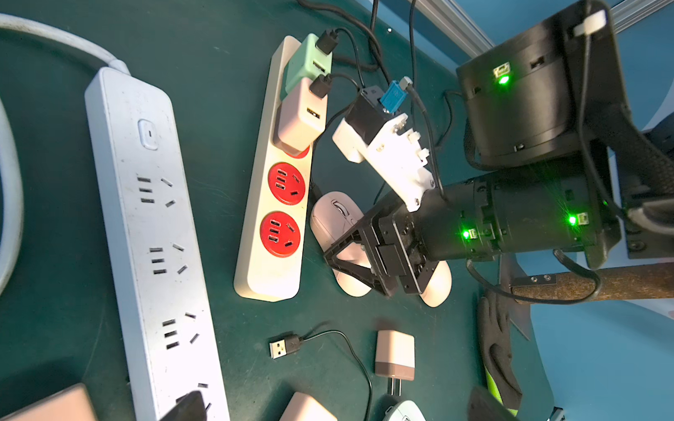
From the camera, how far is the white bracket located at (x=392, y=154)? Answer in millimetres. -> 209 millimetres
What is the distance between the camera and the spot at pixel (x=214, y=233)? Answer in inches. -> 8.8 inches
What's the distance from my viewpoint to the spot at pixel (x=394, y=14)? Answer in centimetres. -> 48.4 centimetres
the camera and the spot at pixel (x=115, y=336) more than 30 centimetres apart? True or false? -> False
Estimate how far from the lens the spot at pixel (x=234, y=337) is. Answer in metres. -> 0.211 metres
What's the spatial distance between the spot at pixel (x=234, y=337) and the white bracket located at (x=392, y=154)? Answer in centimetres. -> 17.7 centimetres
